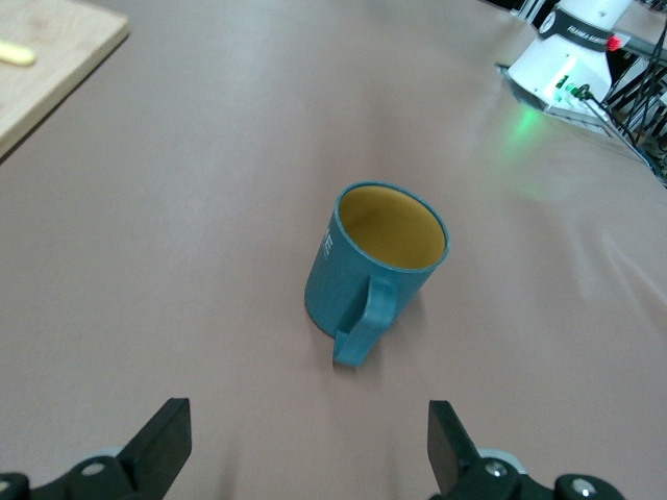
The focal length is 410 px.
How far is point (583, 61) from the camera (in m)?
0.748
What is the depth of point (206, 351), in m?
0.267
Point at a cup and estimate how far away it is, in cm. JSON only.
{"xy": [386, 240], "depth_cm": 31.2}
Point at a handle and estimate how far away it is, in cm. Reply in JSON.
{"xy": [352, 346], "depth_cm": 25.9}
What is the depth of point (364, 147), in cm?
49.7
